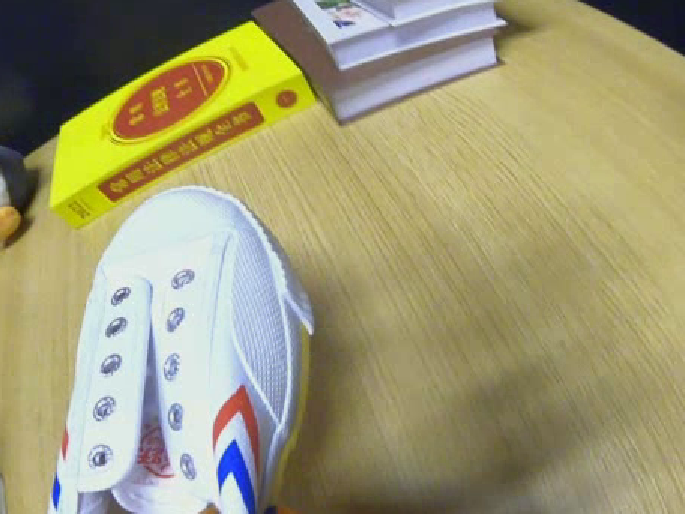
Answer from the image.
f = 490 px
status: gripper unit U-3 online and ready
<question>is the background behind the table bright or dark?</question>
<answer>the background behind the table is very dark.</answer>
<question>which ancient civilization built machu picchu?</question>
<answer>the inca</answer>
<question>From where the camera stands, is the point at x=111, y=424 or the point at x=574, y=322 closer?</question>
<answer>Closer: the point at x=111, y=424</answer>
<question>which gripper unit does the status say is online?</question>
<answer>the status says gripper unit U-3 is online.</answer>
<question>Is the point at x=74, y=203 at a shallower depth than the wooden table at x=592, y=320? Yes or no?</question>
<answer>No</answer>
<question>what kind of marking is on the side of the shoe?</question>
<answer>it has red and blue angled stripes on the side.</answer>
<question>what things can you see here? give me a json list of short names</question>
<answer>["white shoe", "yellow book", "stack of books", "wooden table"]</answer>
